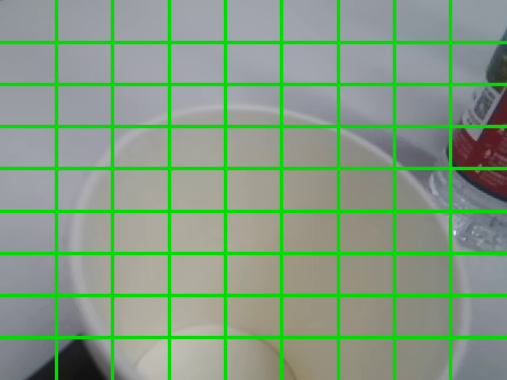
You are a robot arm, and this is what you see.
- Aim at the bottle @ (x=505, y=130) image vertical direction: up
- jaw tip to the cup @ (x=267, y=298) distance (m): 0.030
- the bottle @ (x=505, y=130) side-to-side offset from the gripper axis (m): right by 0.115
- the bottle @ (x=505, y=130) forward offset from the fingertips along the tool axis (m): 0.108
